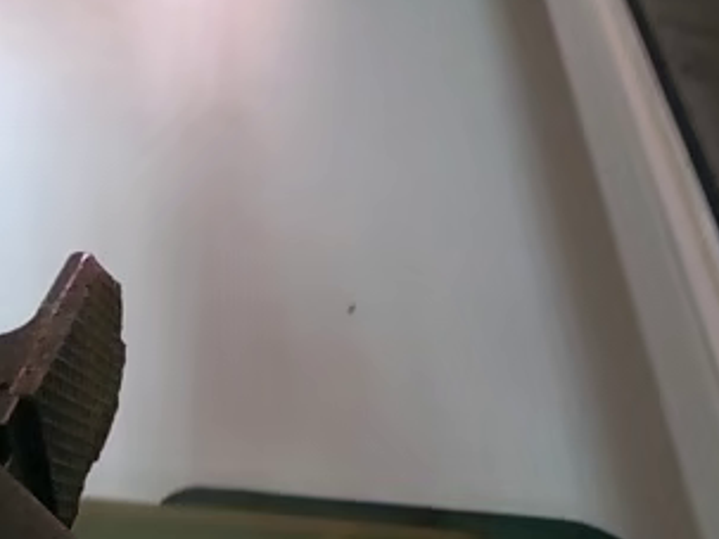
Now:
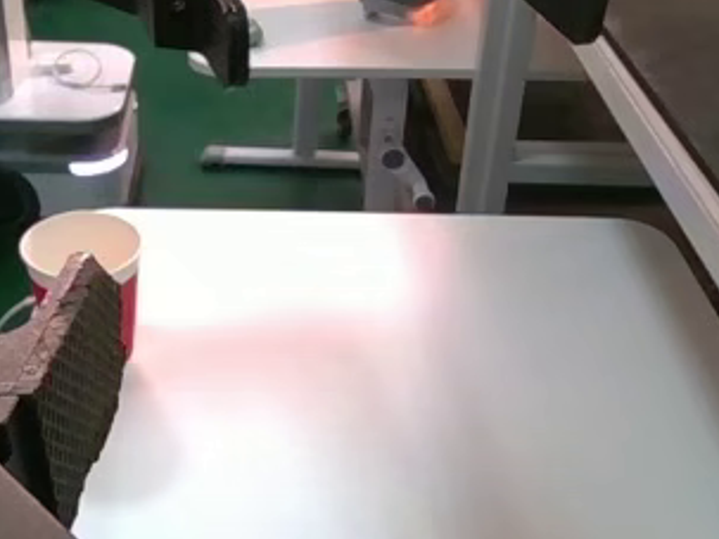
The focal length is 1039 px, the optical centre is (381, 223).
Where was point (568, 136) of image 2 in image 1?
out of view
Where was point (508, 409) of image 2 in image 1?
[283, 98]
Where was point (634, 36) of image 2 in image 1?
out of view
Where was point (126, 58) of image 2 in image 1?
out of view
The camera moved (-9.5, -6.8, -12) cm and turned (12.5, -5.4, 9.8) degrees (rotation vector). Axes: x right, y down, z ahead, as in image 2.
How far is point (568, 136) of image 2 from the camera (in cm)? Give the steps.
Same point in image 1: out of view, so can't triangulate
Estimated depth ≈ 129.6 cm
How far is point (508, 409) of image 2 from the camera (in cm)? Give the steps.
Same point in image 1: (283, 98)
Lens distortion: small
With the camera's turn undone = (283, 98) rotated by (-12.5, 5.4, -9.8) degrees = (381, 335)
Shift in x = 381 - 508 = -127 px
Pixels from centre = 381 - 381 = 0 px
Depth = (focal length * move right - pixels from centre * move ahead) / shift = (1039 * (-9.5) - 0 * (-12)) / (-127) = (-9870.5 - 0) / (-127) = -9870.5 / (-127) = 77.7 cm
